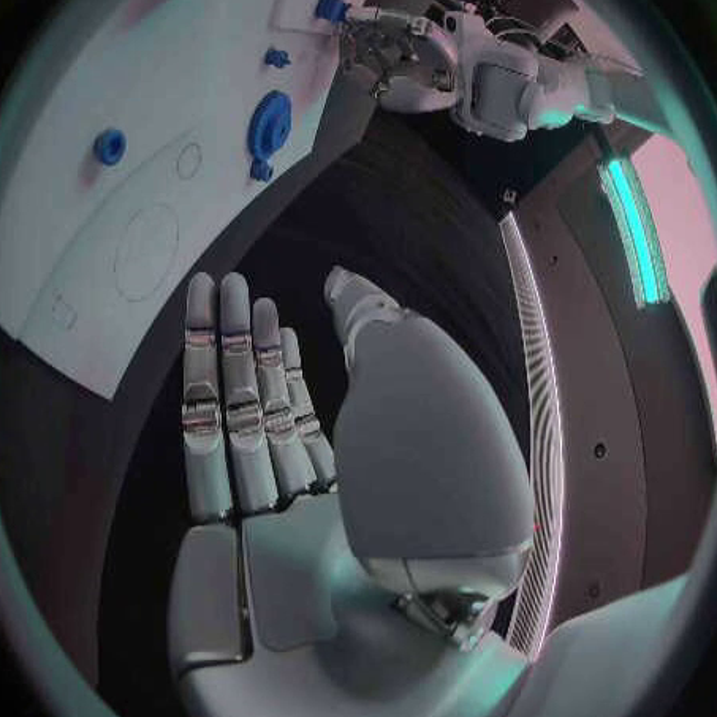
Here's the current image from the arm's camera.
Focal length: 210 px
Tell me the distance from the viewpoint to the point at (x=371, y=143).
1: 8.2 ft
2: 4.4 ft
2
Which is more close to camera, the point at (x=518, y=318) or the point at (x=493, y=179)?
1: the point at (x=493, y=179)
2: the point at (x=518, y=318)
2
Work out how far the point at (x=252, y=201) is from the camera's viewpoint.
1: 2.9 ft
2: 1.5 ft
3: 0.8 ft
3
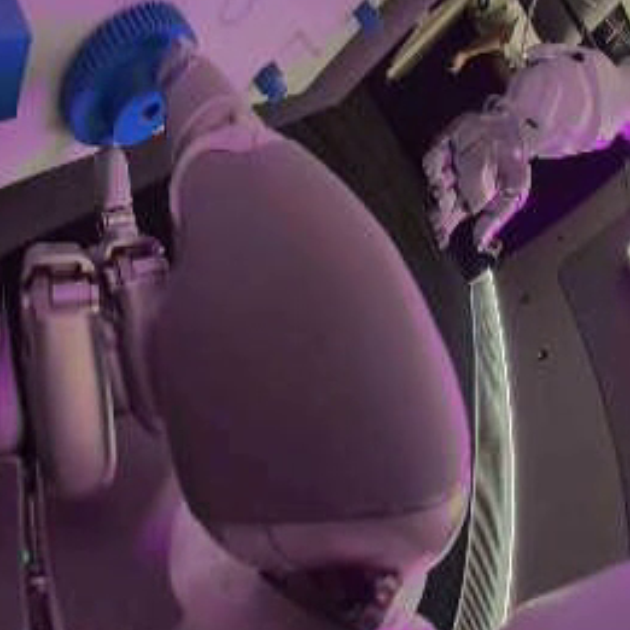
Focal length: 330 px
Tell me the distance from the viewpoint to the point at (x=322, y=146).
1: 3.0 ft
2: 2.0 ft
3: 4.6 ft
4: 6.9 ft
3
Which is more close to camera, the point at (x=375, y=131) or the point at (x=80, y=148)?
1: the point at (x=375, y=131)
2: the point at (x=80, y=148)
2
Work out how far the point at (x=143, y=47) is from the camera's viewpoint. In feet, please.
0.3 ft
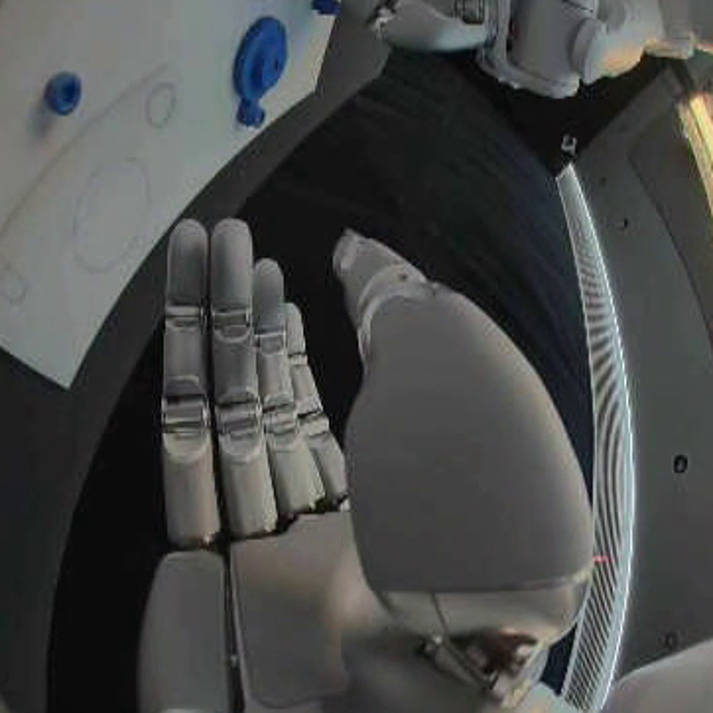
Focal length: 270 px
Tell me the distance from the viewpoint to the point at (x=552, y=168).
1: 2.0 ft
2: 3.7 ft
3: 1.1 ft
4: 6.6 ft
4
Which is more close to camera, the point at (x=422, y=67) or the point at (x=294, y=103)?
1: the point at (x=422, y=67)
2: the point at (x=294, y=103)
2
Work out how far the point at (x=446, y=130) is from the camera's viewpoint.
1: 4.2 ft
2: 2.2 ft
1
